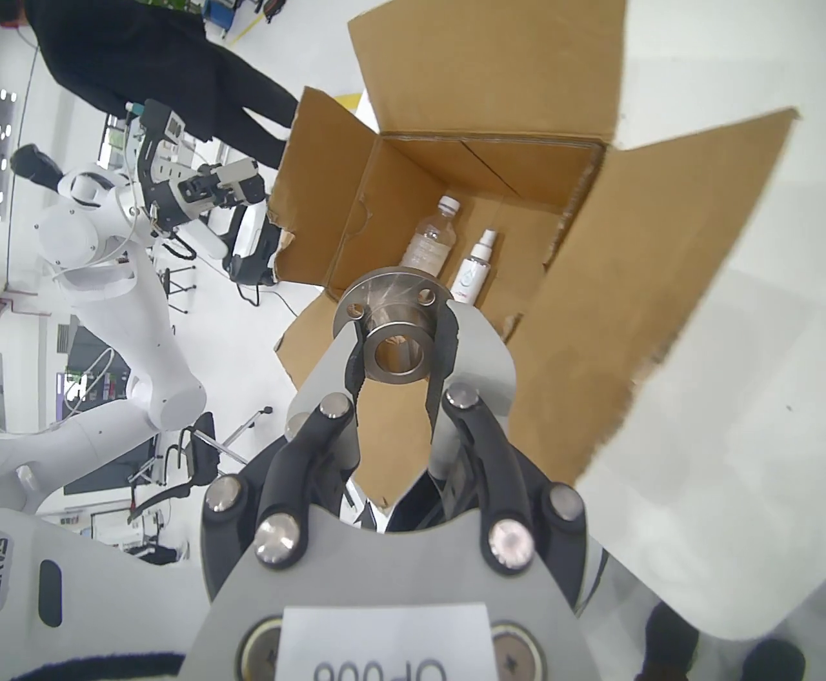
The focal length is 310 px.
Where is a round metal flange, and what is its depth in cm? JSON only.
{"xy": [394, 304], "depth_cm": 13.3}
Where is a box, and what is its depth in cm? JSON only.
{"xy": [494, 100], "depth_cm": 24.7}
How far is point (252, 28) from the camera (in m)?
3.928
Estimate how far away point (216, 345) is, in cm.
336.8
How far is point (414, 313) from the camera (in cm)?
13.0
